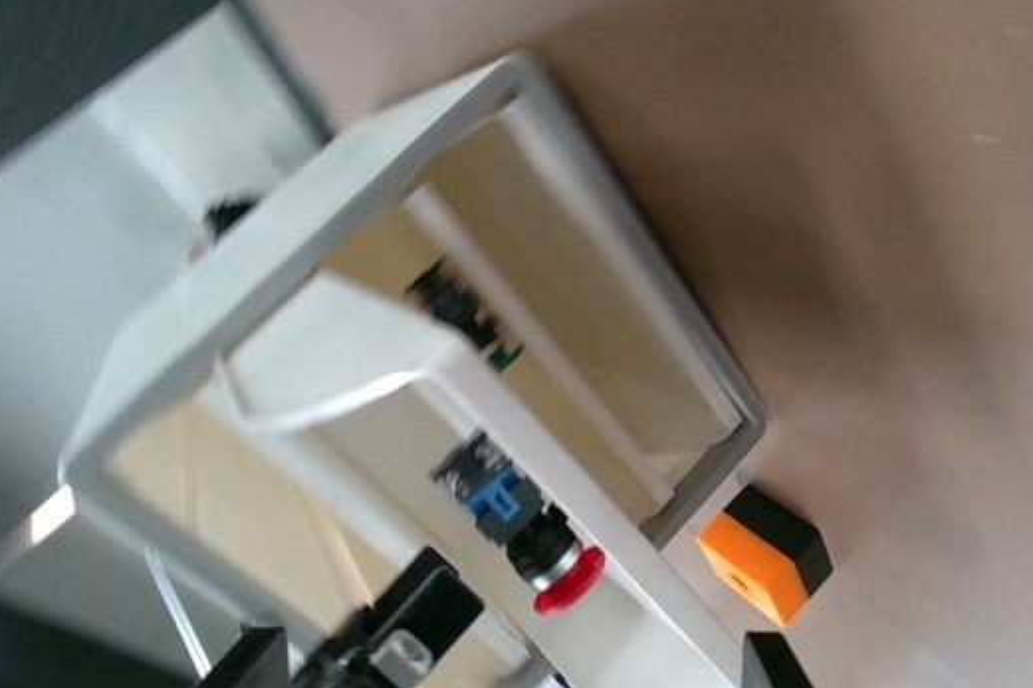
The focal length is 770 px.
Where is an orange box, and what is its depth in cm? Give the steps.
Pixel: (764, 552)
Edge pixels: (721, 512), (813, 593)
Apparent span = √((813 - 721)² + (593 - 512)²) = 123 px
Actual span ≈ 9.7 cm
Distance from the camera = focal length × actual span / apparent span = 770 × 9.7 / 123 = 60.7 cm
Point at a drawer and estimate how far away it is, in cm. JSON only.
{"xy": [619, 552], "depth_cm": 26.1}
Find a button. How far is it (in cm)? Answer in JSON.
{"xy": [536, 536], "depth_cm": 32.2}
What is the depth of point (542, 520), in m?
0.323
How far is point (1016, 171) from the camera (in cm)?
22.2
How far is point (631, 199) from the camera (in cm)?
42.5
